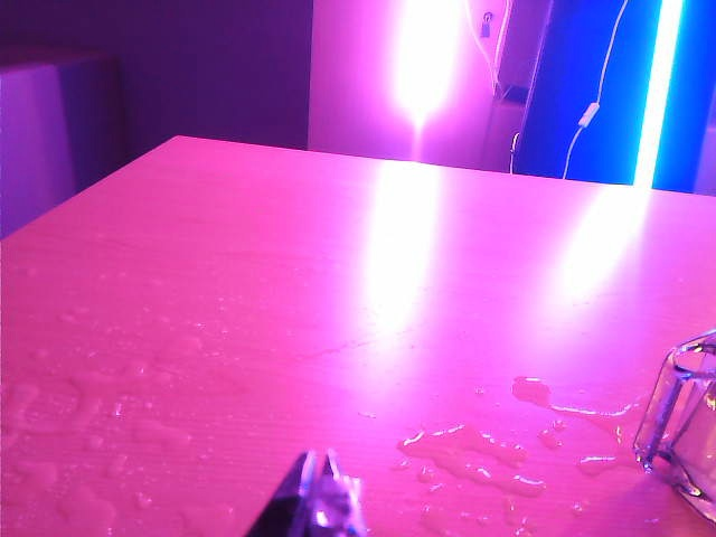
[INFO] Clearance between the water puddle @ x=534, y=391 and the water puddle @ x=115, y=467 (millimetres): 256
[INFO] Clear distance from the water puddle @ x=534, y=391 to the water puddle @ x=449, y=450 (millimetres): 52
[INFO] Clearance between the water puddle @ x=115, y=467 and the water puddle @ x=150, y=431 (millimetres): 13
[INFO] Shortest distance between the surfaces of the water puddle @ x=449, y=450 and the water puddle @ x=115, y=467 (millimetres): 157
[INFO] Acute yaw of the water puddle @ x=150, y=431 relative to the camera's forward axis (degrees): 72
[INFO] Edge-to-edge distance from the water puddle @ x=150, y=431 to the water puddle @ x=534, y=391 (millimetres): 222
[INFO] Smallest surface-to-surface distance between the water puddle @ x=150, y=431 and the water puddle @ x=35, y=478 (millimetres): 41
